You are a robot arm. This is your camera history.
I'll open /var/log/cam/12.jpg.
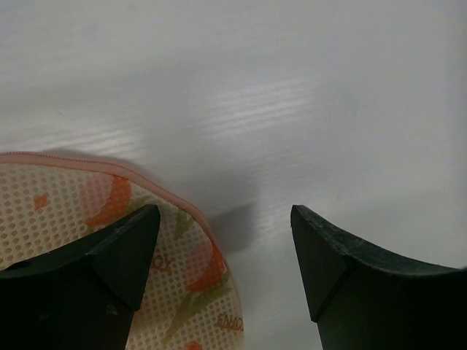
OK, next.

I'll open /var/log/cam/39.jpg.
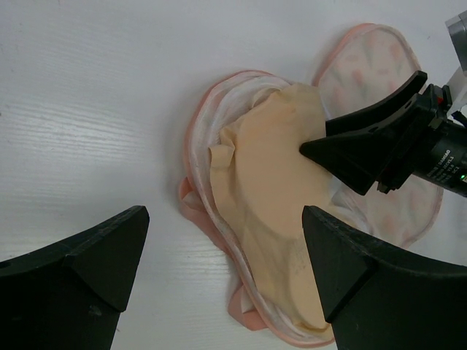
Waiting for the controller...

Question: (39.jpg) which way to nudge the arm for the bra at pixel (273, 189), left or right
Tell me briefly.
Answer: Right, I think.

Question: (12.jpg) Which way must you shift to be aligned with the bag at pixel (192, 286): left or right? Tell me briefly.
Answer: Hmm, left.

